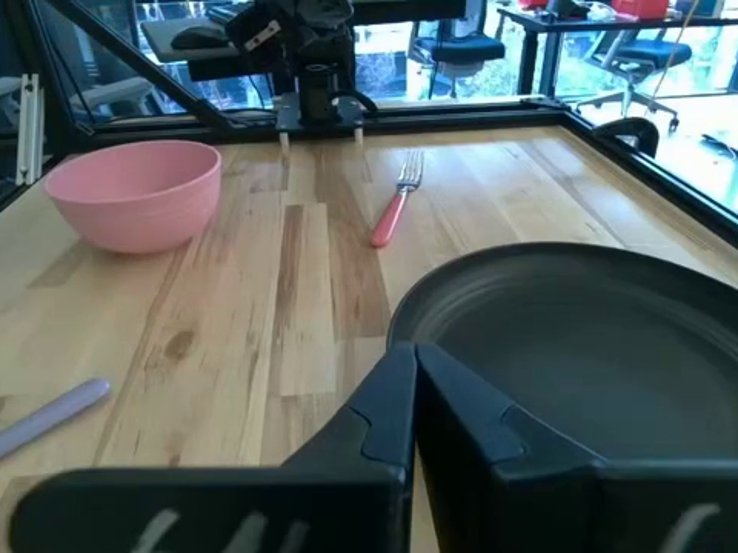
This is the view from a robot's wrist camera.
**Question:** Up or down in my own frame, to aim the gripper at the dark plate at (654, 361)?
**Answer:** In the gripper's frame, the vertical direction toward the dark plate at (654, 361) is down.

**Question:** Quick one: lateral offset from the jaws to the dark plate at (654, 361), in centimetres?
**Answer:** 17.3 centimetres right, roughly.

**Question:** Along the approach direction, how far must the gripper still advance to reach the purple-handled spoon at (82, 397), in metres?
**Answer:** That'd be 0.165 metres.

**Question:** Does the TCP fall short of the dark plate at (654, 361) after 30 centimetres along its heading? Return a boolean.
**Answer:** False

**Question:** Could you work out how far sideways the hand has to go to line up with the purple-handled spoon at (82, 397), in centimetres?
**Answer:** Roughly 18.9 centimetres left for the purple-handled spoon at (82, 397).

